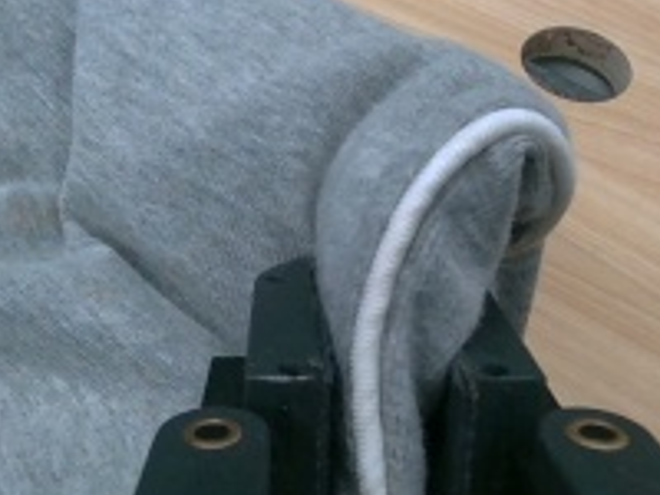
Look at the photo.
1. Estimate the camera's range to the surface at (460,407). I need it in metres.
About 0.078 m
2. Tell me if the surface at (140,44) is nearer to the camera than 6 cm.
No
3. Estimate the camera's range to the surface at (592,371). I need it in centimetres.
About 24.4 cm
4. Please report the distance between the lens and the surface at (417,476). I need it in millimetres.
About 81 mm
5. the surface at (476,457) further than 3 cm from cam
Yes
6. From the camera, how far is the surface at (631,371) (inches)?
About 9.6 in
